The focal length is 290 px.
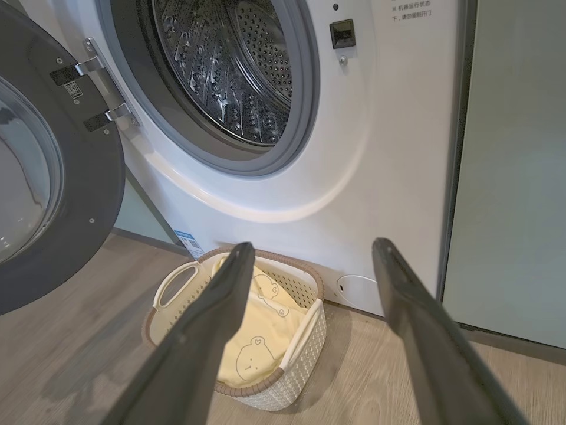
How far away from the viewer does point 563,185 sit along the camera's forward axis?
0.691 ft

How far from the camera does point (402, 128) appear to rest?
0.25 metres

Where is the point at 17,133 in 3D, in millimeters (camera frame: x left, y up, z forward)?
(373, 112, 421)

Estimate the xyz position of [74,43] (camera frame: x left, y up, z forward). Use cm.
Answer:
(30.8, 25.0, 43.6)

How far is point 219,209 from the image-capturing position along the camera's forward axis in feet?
1.73

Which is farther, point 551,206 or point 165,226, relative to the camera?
point 165,226

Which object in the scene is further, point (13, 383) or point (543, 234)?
point (13, 383)

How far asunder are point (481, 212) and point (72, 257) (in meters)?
0.61

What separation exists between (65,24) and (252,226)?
0.40 meters

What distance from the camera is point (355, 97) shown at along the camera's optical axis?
0.27 meters

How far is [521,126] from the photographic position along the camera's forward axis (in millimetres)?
202

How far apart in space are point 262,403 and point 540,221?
1.333ft

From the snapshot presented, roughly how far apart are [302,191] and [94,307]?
0.73 m

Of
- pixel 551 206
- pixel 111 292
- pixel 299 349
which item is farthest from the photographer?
pixel 111 292

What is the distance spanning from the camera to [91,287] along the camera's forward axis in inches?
34.86

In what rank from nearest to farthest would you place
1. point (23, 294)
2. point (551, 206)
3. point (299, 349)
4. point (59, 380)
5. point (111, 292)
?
point (551, 206) < point (299, 349) < point (23, 294) < point (59, 380) < point (111, 292)

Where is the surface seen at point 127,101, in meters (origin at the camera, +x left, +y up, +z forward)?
(0.251, 0.179, 0.480)

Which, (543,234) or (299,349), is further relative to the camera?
(299,349)

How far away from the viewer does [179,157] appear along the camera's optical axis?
20.15 inches

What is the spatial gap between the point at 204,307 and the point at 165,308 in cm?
51.4

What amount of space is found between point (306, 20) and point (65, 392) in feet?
2.72

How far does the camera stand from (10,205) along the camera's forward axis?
0.45 metres

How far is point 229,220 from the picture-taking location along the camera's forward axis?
53.8 centimetres
